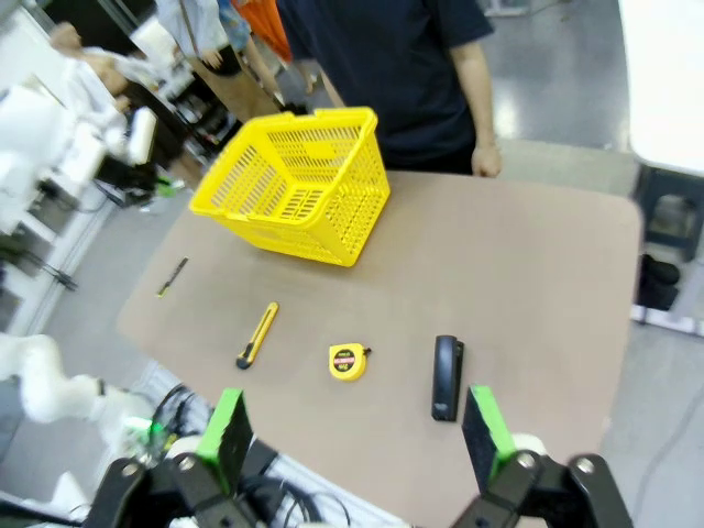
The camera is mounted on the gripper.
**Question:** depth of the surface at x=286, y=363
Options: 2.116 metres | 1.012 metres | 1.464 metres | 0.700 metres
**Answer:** 0.700 metres

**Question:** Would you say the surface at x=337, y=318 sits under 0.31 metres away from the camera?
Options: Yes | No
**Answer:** No

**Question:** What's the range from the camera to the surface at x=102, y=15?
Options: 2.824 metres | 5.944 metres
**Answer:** 2.824 metres

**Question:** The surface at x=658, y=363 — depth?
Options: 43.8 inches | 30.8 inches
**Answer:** 43.8 inches

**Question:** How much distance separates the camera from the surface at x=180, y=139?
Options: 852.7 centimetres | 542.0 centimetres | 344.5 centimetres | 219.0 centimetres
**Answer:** 219.0 centimetres

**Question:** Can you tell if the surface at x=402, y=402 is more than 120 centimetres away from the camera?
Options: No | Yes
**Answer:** No

